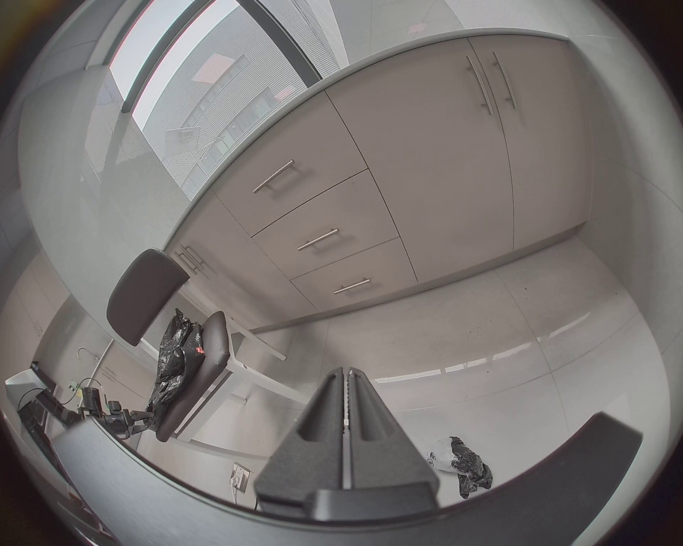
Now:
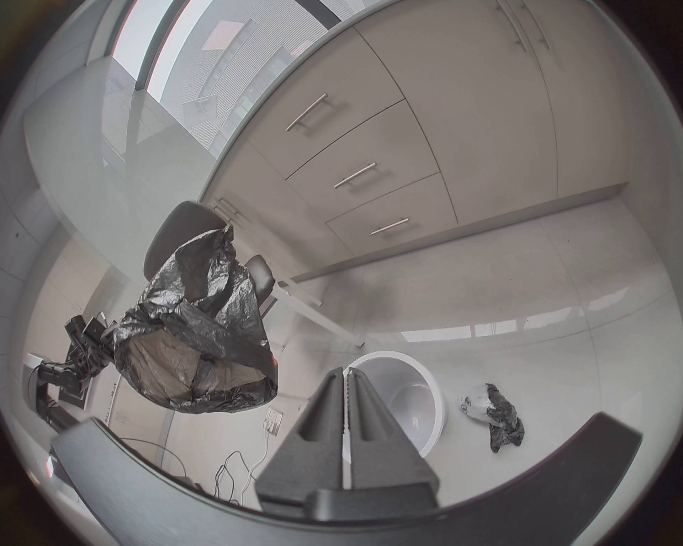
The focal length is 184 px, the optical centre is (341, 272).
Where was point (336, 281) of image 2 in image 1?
[300, 334]
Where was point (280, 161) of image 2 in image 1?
[247, 219]
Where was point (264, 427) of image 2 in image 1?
[231, 484]
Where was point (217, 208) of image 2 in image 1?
[183, 255]
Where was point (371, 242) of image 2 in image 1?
[334, 299]
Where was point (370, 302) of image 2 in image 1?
[334, 358]
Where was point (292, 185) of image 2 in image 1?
[257, 243]
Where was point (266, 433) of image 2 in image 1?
[234, 490]
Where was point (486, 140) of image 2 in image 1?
[443, 206]
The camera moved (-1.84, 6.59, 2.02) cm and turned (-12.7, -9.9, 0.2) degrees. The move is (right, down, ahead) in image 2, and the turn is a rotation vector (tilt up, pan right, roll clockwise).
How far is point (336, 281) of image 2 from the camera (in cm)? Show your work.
Match in image 1: (300, 334)
Lens distortion: small
Corrected for the turn = (300, 334) rotated by (12.7, 9.9, -0.2) degrees = (334, 290)
Shift in y = 290 - 281 = 9 px, too small to triangulate
Depth ≈ 102.4 cm
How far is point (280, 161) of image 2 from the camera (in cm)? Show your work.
Match in image 1: (247, 219)
Lens distortion: too large to triangulate
Depth ≈ 53.1 cm
